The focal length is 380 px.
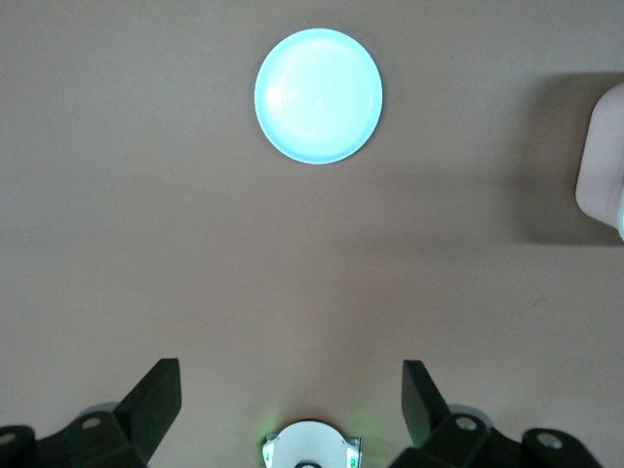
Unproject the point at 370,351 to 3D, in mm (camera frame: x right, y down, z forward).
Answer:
(99, 205, 682)

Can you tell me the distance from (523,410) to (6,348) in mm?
985

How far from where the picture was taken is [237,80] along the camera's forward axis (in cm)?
56.0

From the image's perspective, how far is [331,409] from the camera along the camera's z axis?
72.3 centimetres

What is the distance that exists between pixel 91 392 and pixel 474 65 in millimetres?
888

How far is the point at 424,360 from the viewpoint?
683mm

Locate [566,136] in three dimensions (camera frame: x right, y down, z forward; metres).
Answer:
(0.378, -0.153, 0.562)

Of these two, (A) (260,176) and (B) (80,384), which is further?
(B) (80,384)

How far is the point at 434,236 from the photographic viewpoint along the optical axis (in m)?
0.616

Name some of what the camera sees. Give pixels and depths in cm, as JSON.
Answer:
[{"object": "box", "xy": [604, 165], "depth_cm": 49.8}, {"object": "blue plate", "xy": [319, 96], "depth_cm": 55.5}]

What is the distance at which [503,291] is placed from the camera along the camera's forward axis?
0.638 m

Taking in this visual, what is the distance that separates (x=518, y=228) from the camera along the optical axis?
0.606 meters

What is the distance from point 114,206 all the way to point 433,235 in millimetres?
528

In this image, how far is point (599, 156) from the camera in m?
0.516

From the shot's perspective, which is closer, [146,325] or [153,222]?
[153,222]

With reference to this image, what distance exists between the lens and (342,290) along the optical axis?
64.9 cm

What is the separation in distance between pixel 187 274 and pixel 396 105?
439 millimetres
